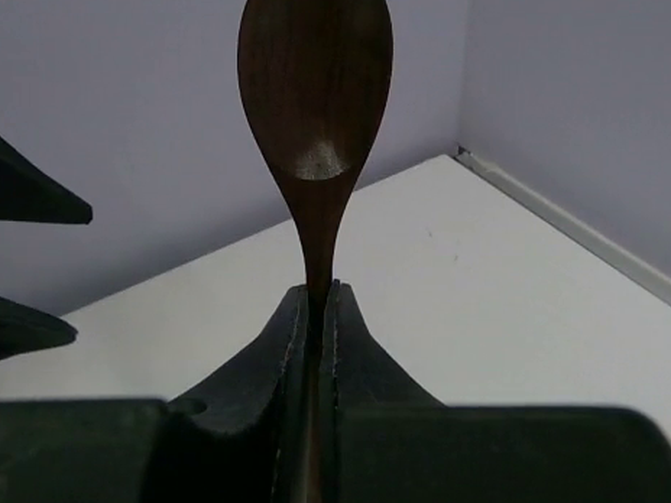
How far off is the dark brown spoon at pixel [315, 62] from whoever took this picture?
11.9 cm.
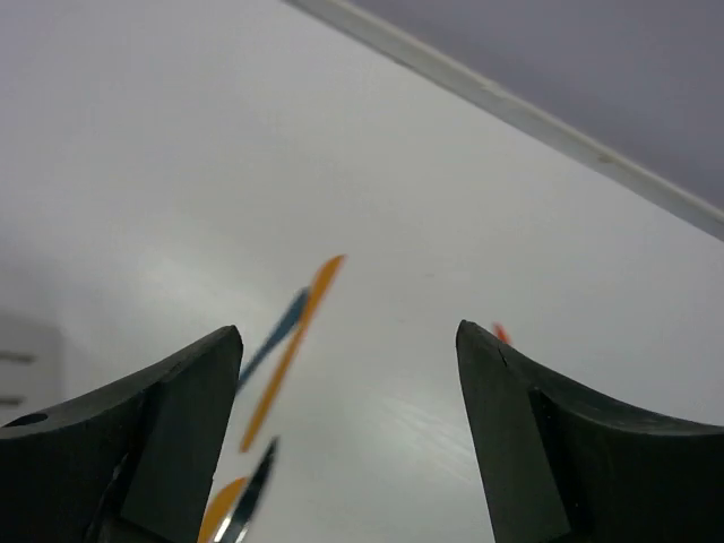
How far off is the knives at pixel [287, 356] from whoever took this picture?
38.7 cm.
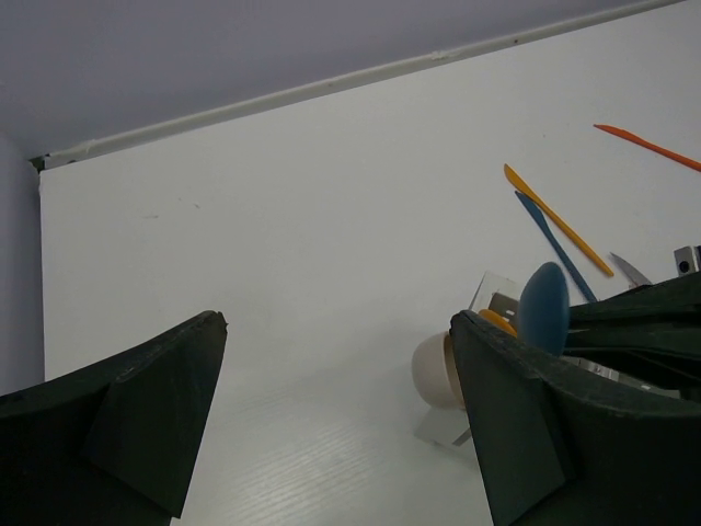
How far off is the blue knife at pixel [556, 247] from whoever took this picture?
48.2 cm.
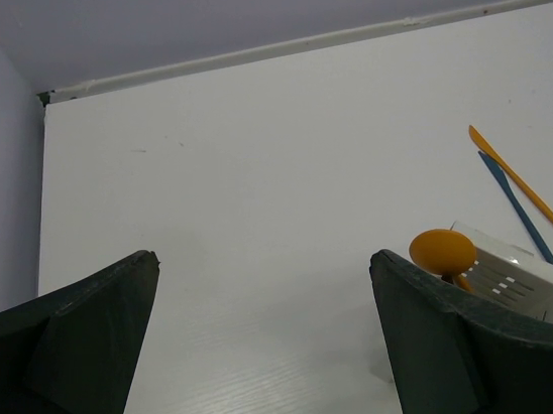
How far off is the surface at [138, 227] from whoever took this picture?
46.5 cm.
